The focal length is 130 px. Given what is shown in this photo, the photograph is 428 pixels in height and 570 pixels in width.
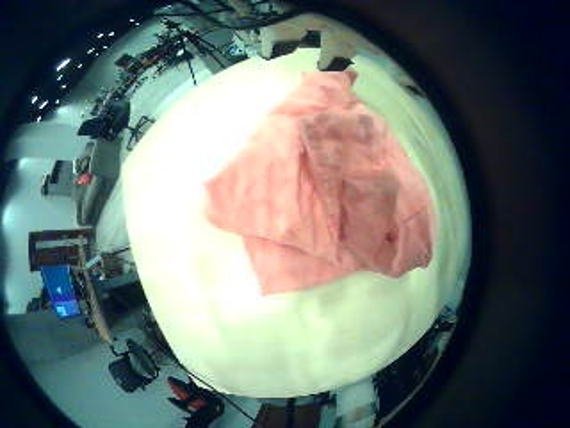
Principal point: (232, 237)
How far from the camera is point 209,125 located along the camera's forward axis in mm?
196

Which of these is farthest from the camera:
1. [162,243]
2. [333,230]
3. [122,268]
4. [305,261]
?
[122,268]

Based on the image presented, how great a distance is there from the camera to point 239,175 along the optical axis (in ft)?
0.30

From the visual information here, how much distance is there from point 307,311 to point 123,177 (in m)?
0.57

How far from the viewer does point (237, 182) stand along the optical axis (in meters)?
0.09

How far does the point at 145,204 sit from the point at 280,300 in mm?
333

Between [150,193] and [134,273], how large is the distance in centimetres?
96.5

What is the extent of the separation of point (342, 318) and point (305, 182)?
0.19 metres

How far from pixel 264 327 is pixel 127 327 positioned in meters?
2.34

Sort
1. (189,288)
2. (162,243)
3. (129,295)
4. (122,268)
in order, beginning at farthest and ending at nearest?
(122,268), (129,295), (162,243), (189,288)

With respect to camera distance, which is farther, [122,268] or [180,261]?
[122,268]

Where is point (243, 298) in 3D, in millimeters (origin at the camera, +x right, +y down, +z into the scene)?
(15, 91, 186)

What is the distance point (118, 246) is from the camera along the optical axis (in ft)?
5.93

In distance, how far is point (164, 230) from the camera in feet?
0.80

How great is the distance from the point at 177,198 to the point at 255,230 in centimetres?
18.1

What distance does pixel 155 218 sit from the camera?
25.5 cm

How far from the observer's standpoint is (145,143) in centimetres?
28.0

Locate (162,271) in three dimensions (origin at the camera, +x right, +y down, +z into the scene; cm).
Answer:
(-14.6, 7.2, 25.4)

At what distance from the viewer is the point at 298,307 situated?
0.15m

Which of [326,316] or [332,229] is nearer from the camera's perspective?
[332,229]

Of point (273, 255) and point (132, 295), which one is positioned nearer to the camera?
point (273, 255)

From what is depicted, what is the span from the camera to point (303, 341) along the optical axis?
5.96 inches

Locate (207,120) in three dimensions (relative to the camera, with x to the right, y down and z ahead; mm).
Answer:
(-48, -220, 197)
